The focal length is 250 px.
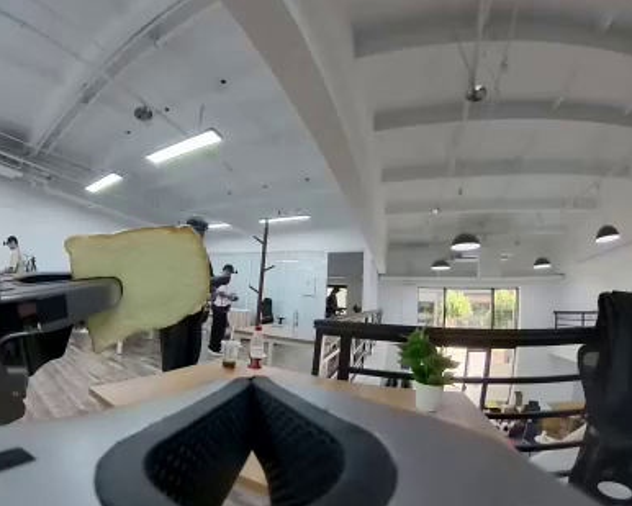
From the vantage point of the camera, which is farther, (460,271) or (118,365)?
(460,271)

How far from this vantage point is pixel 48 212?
3.216 metres

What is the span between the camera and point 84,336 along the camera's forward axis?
309.7 centimetres

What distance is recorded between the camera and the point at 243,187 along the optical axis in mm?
5552

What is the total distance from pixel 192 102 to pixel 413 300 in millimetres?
7084

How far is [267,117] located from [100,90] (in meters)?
2.305

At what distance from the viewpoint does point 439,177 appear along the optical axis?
4.687 meters

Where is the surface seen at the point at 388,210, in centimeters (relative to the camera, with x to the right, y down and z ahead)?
(179.5, -102.9, 615.2)

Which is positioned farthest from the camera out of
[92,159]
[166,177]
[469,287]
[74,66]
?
[469,287]

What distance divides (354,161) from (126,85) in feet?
9.972

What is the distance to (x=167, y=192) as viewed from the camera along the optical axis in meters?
5.477

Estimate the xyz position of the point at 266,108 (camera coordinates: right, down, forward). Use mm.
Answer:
(-622, -2050, 3181)

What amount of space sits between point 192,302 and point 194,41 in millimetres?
3033

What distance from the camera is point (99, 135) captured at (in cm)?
297.2

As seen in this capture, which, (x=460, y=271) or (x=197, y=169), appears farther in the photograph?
(x=460, y=271)

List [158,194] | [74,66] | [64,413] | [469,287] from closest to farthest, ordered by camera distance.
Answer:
[64,413]
[74,66]
[158,194]
[469,287]

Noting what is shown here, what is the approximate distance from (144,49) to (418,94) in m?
3.289

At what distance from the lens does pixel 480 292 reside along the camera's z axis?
6.714 m

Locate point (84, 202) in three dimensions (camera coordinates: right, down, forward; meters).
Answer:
(-5.061, -1.209, 3.915)

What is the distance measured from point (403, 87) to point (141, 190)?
6074 millimetres

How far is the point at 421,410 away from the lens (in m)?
0.787

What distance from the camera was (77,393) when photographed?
139.6cm
